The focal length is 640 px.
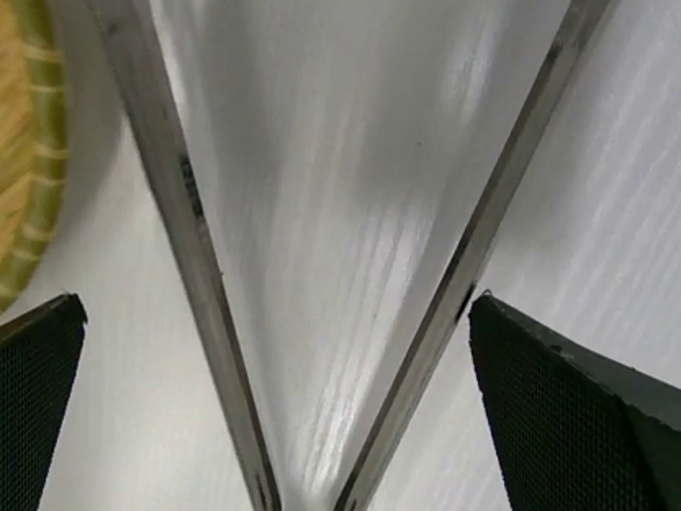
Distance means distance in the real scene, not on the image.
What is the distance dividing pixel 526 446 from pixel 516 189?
0.066 metres

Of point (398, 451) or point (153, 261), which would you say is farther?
point (398, 451)

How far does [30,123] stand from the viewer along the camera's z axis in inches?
5.52

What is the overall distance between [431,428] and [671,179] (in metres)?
0.098

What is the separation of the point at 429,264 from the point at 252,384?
0.220 ft

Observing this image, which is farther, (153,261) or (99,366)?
(99,366)

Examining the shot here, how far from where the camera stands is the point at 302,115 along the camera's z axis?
0.508 feet

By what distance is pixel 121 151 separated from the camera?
16.2cm

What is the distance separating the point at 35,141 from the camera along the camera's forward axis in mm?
141

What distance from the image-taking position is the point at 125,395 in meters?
0.204

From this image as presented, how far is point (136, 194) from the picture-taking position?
168 millimetres

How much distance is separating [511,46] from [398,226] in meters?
0.052

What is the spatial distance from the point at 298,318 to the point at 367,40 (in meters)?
0.080

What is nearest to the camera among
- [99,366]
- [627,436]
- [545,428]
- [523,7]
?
[627,436]

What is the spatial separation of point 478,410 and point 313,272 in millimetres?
67

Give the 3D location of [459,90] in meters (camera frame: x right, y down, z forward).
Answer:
(0.027, -0.038, 0.150)

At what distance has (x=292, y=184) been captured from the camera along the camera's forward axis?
164mm

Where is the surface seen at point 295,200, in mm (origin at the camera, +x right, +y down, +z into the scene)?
(-12, -14, 166)

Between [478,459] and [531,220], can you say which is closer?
[531,220]

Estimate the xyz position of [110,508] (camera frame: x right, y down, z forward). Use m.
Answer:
(-0.084, 0.092, 0.232)

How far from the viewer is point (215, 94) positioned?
15.3 centimetres

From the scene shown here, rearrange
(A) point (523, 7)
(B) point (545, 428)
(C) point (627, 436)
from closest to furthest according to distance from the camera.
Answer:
(C) point (627, 436) < (B) point (545, 428) < (A) point (523, 7)

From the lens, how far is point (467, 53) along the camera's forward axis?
14.6 cm
